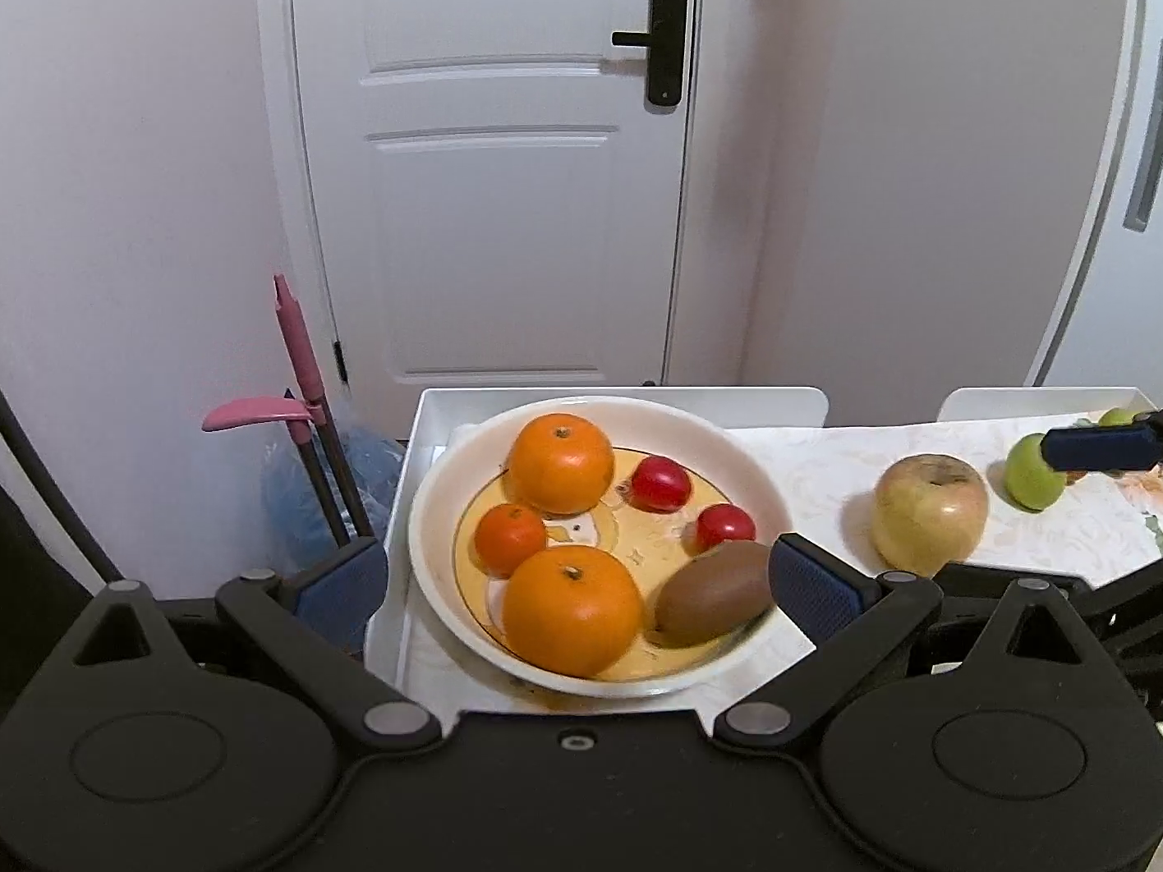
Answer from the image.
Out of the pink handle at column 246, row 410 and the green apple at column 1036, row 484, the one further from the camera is the pink handle.
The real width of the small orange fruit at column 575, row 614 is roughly 2.4 inches.
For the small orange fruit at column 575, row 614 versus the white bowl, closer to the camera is the small orange fruit.
